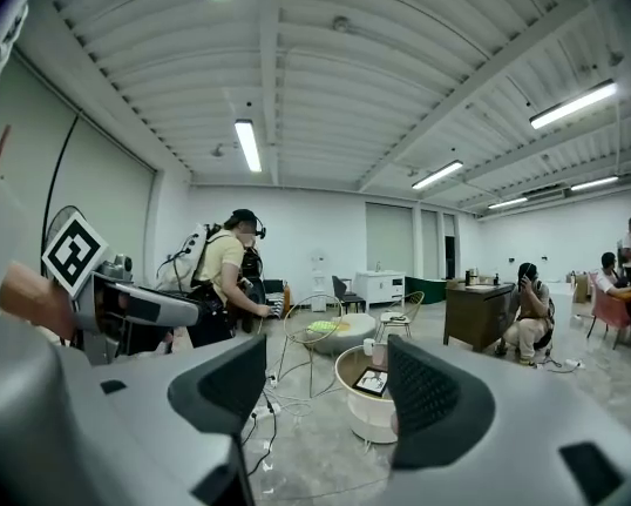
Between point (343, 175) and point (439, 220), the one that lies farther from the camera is point (439, 220).
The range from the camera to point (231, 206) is 12 feet.
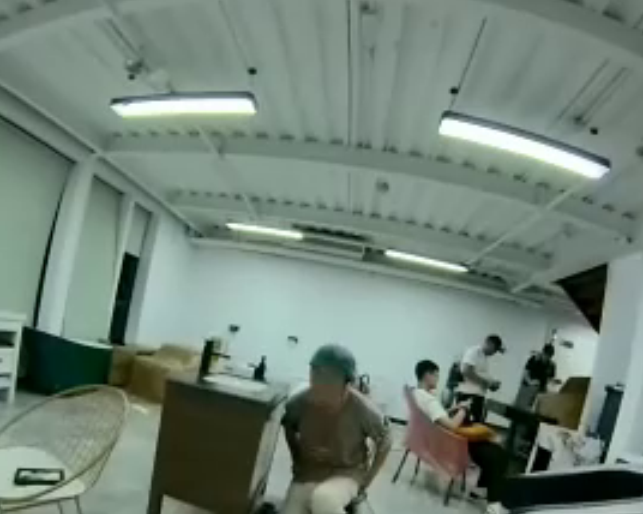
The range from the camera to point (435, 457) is 9 feet.
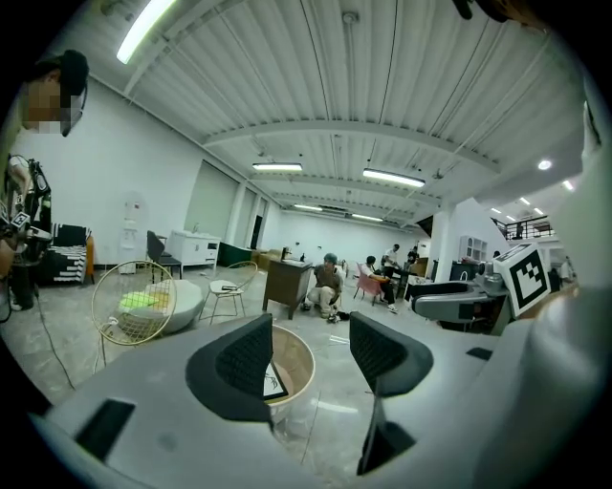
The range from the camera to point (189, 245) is 8 feet.
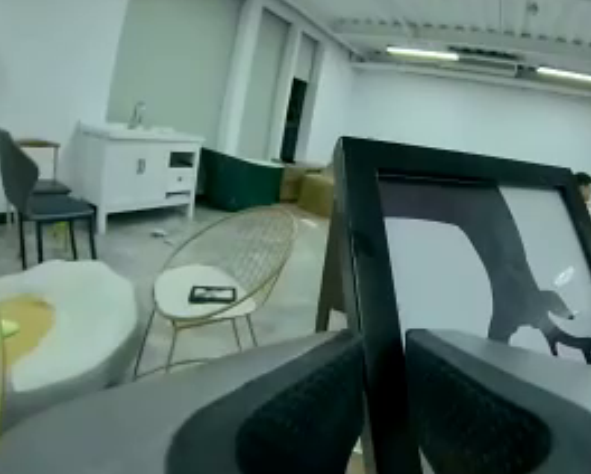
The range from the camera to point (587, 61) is 9 feet.
